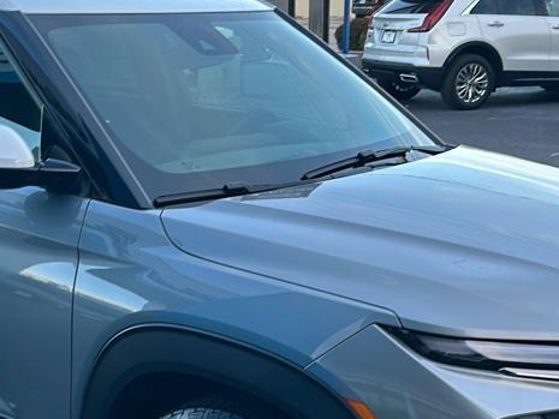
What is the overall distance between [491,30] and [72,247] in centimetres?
1349

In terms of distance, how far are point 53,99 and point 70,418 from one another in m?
0.89

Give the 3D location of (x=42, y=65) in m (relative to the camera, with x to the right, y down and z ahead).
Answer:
(-0.67, -0.41, 3.17)

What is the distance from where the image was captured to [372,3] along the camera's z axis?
30.4m

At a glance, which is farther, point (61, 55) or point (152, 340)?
point (61, 55)

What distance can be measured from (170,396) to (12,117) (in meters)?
0.98

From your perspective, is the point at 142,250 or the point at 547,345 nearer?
the point at 547,345

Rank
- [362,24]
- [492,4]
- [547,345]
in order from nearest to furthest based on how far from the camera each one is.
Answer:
[547,345] < [492,4] < [362,24]

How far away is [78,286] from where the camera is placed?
2.91m

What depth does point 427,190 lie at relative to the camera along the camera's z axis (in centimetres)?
317

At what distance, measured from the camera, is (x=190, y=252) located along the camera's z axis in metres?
2.75

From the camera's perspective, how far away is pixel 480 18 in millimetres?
15566

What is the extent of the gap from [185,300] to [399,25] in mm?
13314

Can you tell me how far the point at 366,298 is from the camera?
245 centimetres

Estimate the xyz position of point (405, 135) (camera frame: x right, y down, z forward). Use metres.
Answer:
(0.43, -0.25, 3.87)

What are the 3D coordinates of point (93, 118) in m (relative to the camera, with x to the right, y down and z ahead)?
(-0.52, -0.25, 3.07)

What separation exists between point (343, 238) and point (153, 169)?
63 centimetres

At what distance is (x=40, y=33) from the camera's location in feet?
10.7

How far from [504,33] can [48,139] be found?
533 inches

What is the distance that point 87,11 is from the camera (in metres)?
3.45

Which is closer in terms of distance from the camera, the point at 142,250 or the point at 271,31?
the point at 142,250

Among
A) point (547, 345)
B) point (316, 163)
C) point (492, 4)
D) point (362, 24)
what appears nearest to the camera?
point (547, 345)

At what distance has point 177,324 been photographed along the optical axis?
267cm
